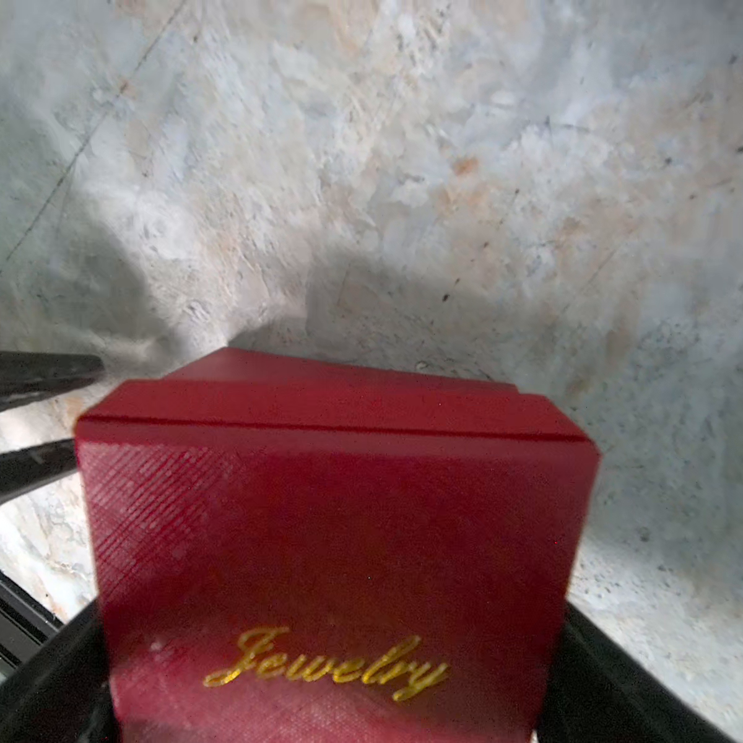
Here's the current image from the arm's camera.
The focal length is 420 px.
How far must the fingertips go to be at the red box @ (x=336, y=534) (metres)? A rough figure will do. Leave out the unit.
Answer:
0.03
